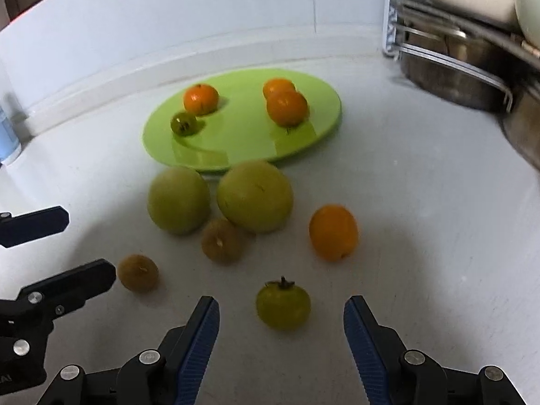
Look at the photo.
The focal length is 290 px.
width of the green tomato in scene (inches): 1.2
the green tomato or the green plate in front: green tomato
